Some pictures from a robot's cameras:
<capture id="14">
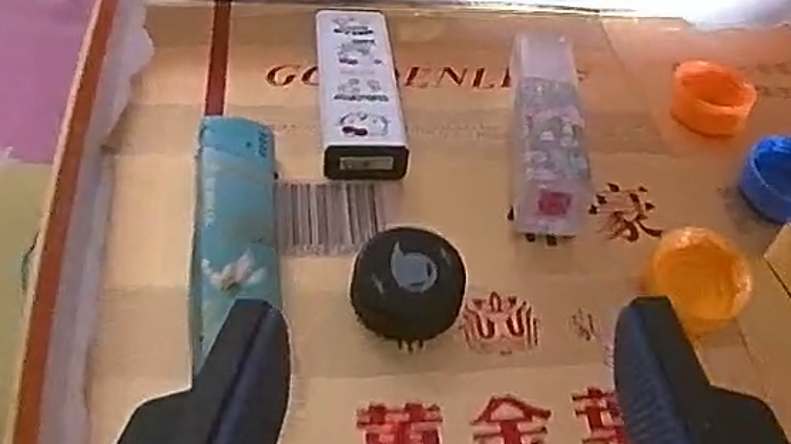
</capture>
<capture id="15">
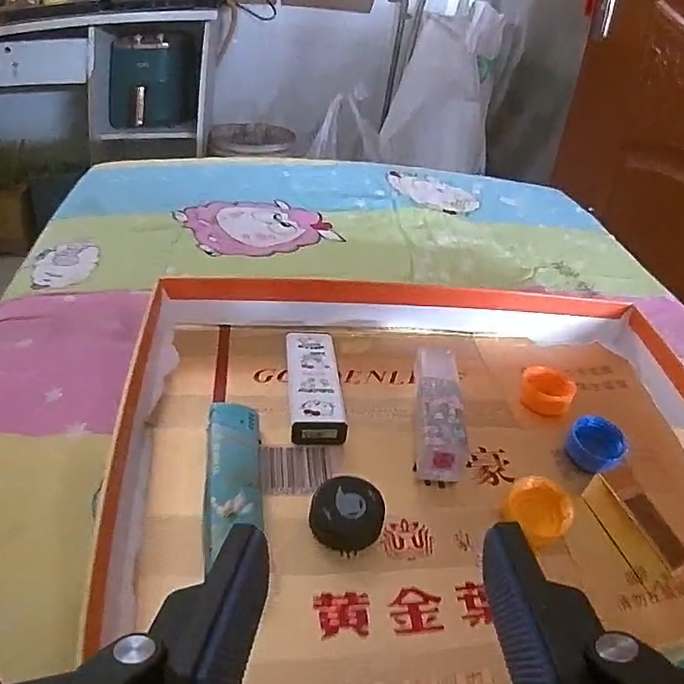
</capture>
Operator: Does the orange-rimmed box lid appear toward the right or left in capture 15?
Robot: left
